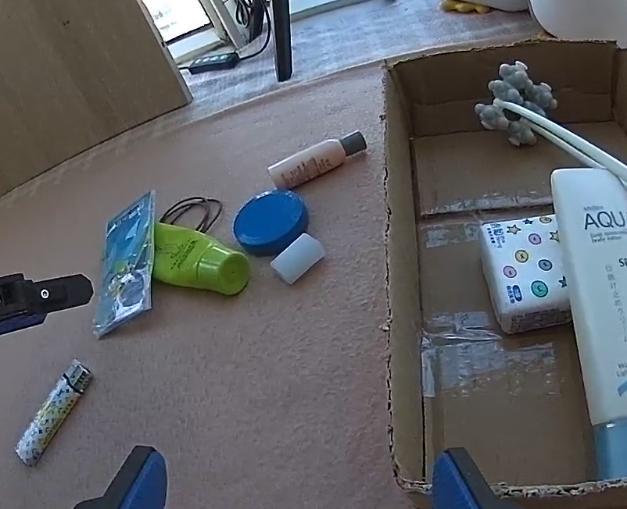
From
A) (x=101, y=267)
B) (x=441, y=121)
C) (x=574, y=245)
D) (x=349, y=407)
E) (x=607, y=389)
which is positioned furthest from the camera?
(x=101, y=267)

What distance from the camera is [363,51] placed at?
45.5cm

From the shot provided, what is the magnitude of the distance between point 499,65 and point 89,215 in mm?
377

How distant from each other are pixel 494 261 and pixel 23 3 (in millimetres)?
530

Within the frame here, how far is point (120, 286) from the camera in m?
0.327

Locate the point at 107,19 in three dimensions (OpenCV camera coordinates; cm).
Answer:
(-21.1, -25.8, 43.7)

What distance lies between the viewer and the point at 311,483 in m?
0.209

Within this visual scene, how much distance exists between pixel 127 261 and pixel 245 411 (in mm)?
157

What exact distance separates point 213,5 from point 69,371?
1.459 feet

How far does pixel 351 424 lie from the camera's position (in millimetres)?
223

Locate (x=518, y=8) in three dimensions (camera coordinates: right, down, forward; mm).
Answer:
(210, -262, 423)

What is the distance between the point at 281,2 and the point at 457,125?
234 millimetres

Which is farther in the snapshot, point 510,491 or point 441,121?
point 441,121

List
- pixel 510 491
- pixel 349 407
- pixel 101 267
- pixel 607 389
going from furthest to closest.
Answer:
pixel 101 267 → pixel 349 407 → pixel 607 389 → pixel 510 491

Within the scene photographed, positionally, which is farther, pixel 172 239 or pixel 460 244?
pixel 172 239

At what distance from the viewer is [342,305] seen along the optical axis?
0.884 ft

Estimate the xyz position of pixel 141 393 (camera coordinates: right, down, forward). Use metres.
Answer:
(-0.107, 0.084, 0.277)

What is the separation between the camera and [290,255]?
0.290m

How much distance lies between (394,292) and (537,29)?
0.363 meters

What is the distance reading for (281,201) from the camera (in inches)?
12.70

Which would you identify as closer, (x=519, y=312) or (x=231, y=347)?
(x=519, y=312)

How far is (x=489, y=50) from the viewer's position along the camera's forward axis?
276 millimetres

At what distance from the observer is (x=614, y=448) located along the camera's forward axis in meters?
0.147
